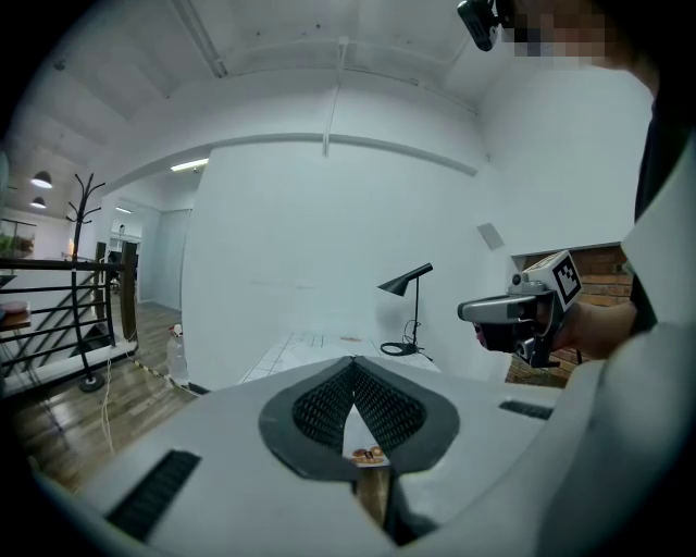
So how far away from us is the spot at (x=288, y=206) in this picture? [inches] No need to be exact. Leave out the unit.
40
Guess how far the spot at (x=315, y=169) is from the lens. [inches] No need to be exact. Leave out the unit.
41
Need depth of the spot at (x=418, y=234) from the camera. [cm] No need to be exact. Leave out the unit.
107
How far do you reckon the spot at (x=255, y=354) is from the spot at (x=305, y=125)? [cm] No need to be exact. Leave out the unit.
174
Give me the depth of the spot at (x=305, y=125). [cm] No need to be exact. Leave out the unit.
97
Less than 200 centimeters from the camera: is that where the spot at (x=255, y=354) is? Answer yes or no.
Yes.
